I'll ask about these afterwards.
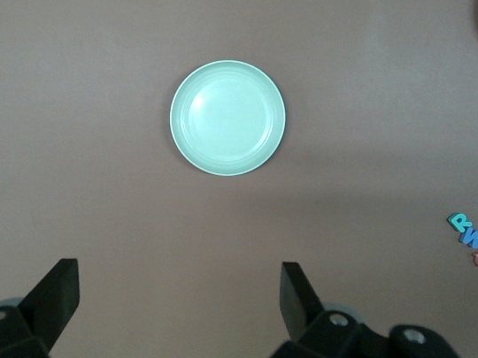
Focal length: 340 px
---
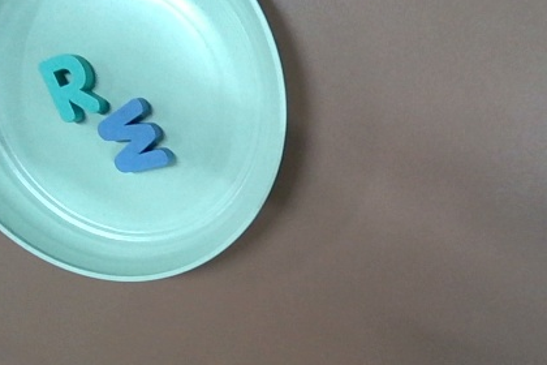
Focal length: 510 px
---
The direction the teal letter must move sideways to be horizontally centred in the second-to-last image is left.
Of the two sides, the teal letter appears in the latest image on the left.
